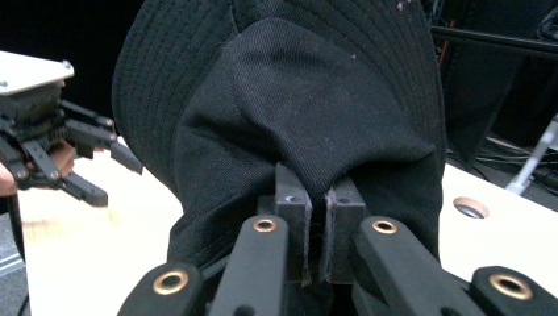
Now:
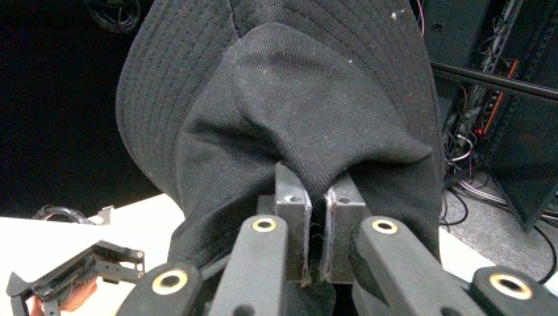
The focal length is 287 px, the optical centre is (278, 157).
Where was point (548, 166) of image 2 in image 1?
[481, 111]
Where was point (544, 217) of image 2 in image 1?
[479, 160]
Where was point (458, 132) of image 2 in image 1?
hidden
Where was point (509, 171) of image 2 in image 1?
[452, 122]
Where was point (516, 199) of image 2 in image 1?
[458, 144]
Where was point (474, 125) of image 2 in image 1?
hidden
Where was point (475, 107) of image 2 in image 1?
hidden
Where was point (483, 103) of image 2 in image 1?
hidden
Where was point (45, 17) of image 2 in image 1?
out of view
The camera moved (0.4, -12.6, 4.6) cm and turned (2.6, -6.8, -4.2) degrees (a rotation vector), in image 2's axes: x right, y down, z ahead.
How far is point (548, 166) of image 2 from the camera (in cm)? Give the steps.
Same point in image 1: (481, 111)
Lens distortion: small
Without the rotation = (481, 111) rotated by (-2.6, 6.8, 4.2) degrees = (538, 138)
Parallax in y = 138 - 166 = -28 px
Pixels from centre = 138 - 157 = -19 px
Depth = (focal length * move down - pixels from centre * move ahead) / parallax = (287 * (-12.6) - (-19) * 4.6) / (-28) = (-3616.2 - (-87.4)) / (-28) = -3528.8 / (-28) = 126.0 cm
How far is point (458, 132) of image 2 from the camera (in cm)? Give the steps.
Same point in image 1: hidden, so can't triangulate
Depth by eye ≈ 151.1 cm
